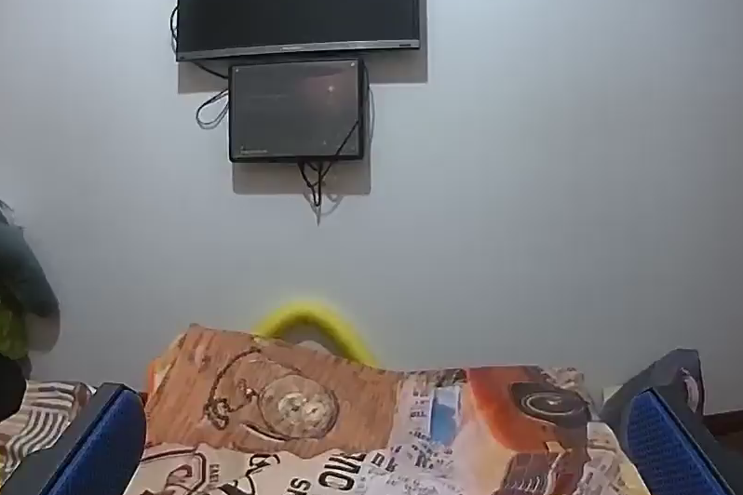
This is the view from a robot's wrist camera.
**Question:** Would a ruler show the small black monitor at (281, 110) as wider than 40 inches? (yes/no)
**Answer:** no

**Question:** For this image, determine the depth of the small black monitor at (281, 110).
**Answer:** approximately 62.7 inches

